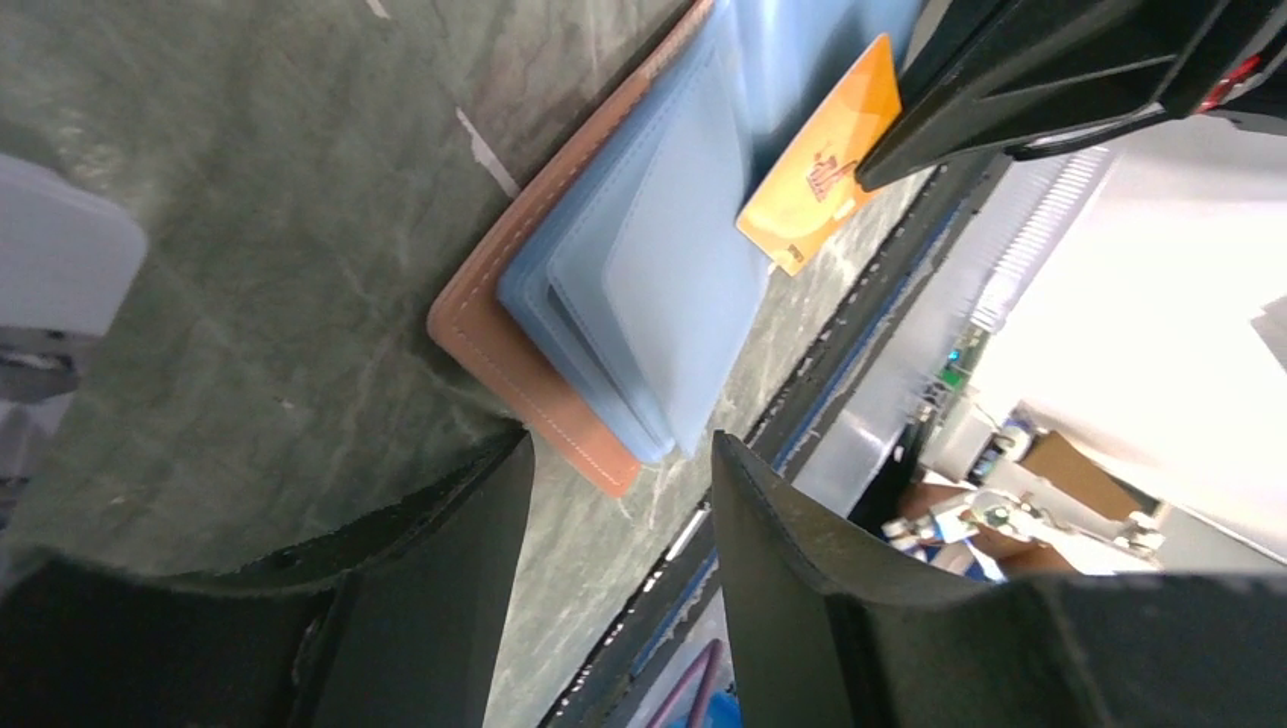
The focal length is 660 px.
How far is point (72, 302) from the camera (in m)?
0.060
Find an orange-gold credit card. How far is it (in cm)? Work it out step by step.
Pixel: (811, 196)
Edges: (767, 252), (896, 87)
Size in pixels = √((896 − 767)² + (252 − 87)²) = 209 px
Real size ≈ 5.5 cm
Distance = focal length × real size ÷ size in pixels = 660 × 5.5 ÷ 209 = 17.4 cm
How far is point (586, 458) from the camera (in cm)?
16.7
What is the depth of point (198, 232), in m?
0.076
